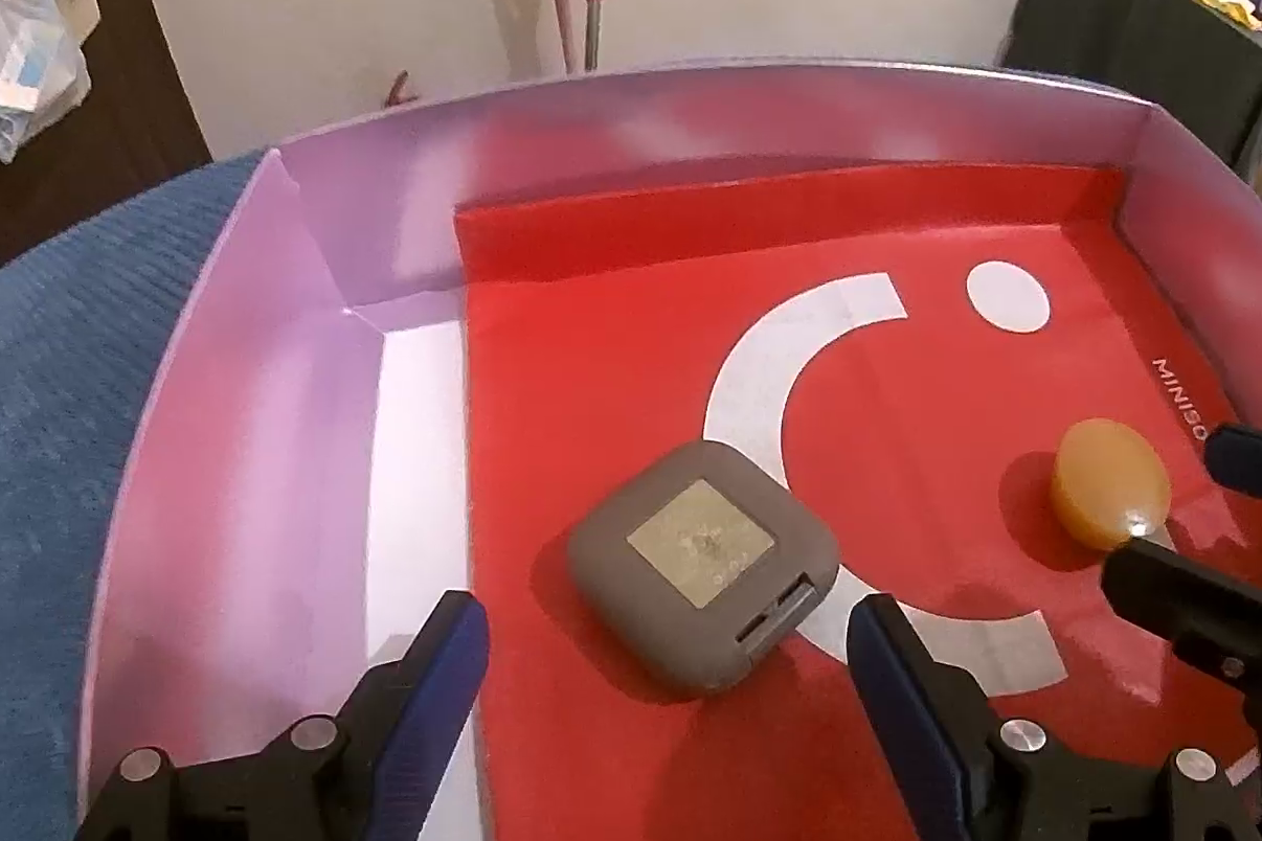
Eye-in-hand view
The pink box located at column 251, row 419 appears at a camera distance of 132 millimetres.
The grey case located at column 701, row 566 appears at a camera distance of 130 millimetres.
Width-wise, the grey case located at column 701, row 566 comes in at 48 millimetres.
